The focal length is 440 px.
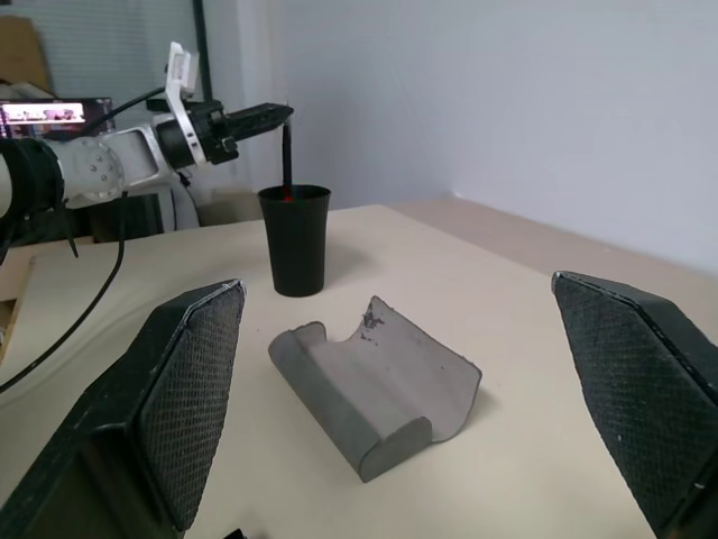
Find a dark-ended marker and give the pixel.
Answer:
(285, 153)

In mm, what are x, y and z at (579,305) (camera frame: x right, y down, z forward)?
(45, 8, 89)

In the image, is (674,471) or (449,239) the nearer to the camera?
(674,471)

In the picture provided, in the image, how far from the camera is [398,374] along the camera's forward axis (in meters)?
0.37

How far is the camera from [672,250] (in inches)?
24.27

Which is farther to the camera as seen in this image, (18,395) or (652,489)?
(18,395)

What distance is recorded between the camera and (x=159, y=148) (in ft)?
1.42

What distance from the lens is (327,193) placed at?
0.50m

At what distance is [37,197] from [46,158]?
3.3 cm

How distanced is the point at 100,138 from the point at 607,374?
45.0 centimetres

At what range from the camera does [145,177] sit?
434 mm

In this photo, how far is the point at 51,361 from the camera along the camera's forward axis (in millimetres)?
385

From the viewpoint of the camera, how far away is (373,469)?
271 millimetres

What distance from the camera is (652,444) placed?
68mm

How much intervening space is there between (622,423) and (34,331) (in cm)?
51.0

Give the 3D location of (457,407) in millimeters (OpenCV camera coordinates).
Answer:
(73, 102, 322)

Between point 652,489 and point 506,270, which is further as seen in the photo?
point 506,270
